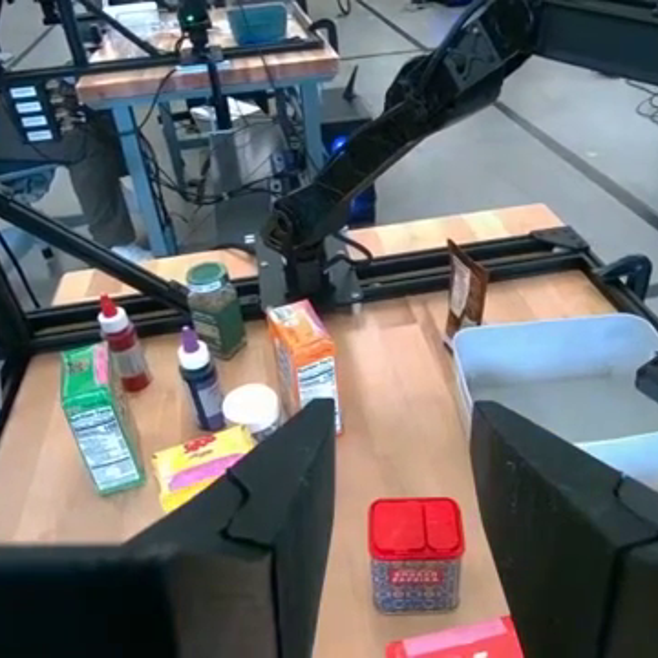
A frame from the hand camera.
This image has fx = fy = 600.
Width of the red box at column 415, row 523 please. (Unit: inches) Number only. 2.4
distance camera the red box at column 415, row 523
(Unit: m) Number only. 0.414
